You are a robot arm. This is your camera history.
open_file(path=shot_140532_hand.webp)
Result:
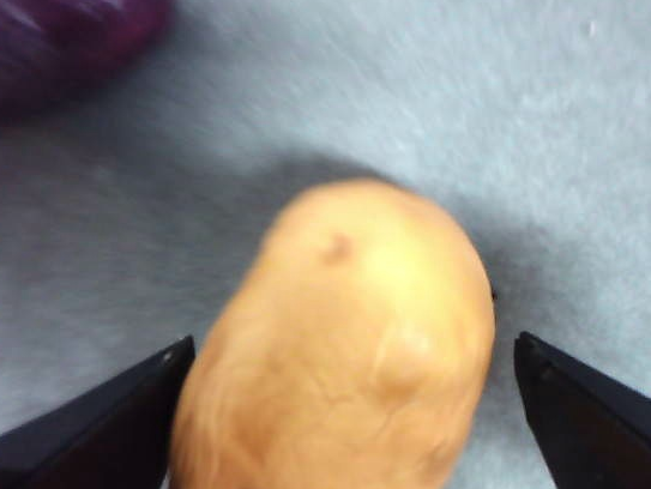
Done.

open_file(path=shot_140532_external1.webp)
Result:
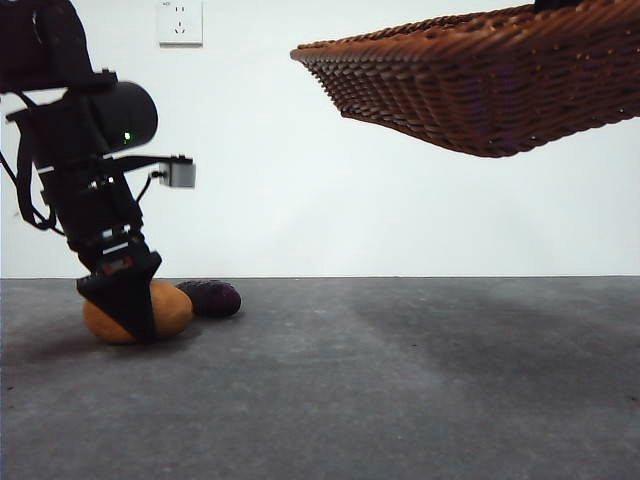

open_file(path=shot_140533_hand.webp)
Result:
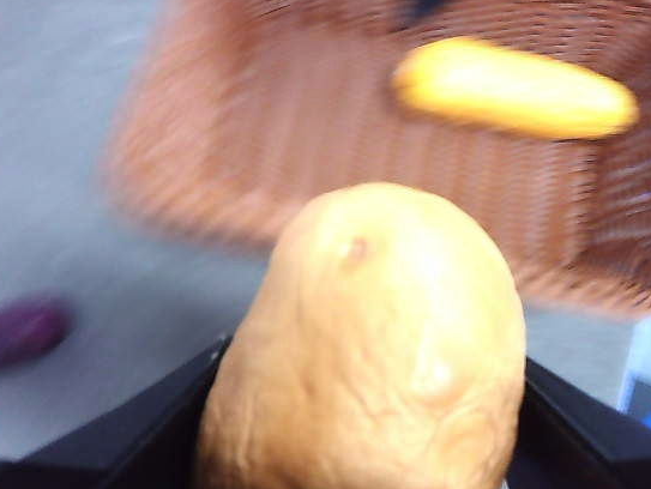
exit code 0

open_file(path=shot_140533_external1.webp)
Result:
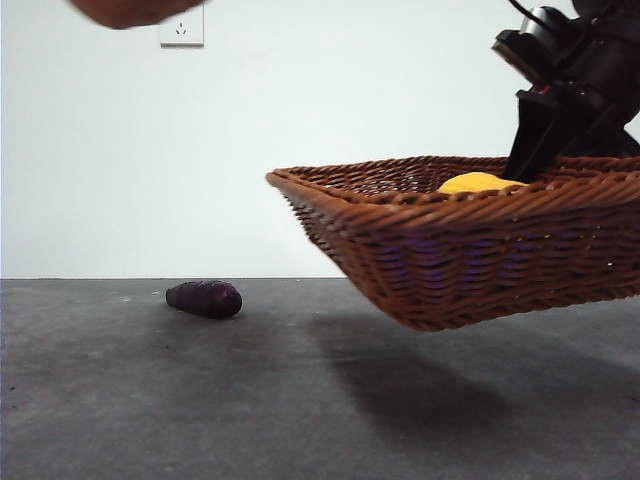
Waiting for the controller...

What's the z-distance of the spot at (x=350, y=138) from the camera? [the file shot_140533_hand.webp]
Approx. 14.6 inches
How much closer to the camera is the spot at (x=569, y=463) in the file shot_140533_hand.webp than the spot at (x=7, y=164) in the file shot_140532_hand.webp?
3.5 inches
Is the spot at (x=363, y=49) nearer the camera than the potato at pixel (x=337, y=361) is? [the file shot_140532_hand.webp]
No
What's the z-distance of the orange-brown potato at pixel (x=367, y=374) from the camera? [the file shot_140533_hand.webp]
Approx. 3.1 inches
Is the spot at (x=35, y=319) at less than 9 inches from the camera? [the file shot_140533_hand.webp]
No
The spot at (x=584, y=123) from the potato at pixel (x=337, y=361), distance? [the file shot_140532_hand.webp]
Approx. 3.8 inches
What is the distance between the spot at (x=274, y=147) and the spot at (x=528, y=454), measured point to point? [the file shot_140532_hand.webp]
Approx. 4.3 inches
